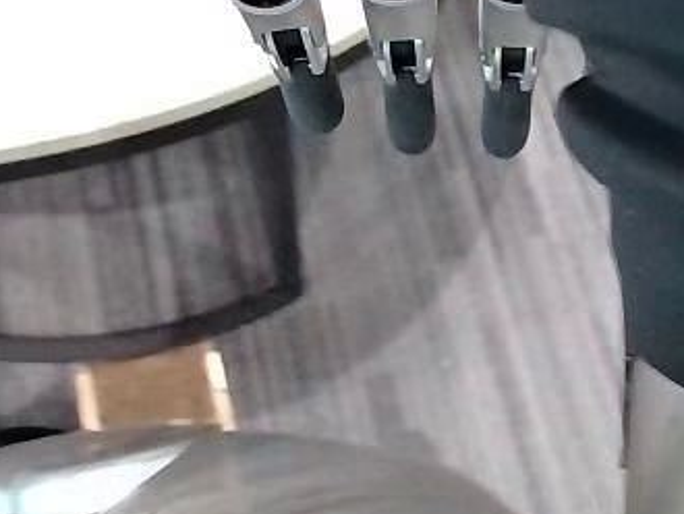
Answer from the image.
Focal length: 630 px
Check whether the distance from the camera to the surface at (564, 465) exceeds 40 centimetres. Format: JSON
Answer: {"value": true}
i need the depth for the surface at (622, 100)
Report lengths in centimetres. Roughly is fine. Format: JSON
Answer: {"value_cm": 6}
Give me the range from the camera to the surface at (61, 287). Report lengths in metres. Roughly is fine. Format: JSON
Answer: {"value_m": 0.60}
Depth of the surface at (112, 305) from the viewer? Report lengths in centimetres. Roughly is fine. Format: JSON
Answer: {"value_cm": 60}
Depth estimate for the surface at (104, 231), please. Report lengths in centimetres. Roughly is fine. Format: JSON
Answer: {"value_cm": 62}
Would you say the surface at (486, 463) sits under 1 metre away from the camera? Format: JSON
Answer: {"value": true}
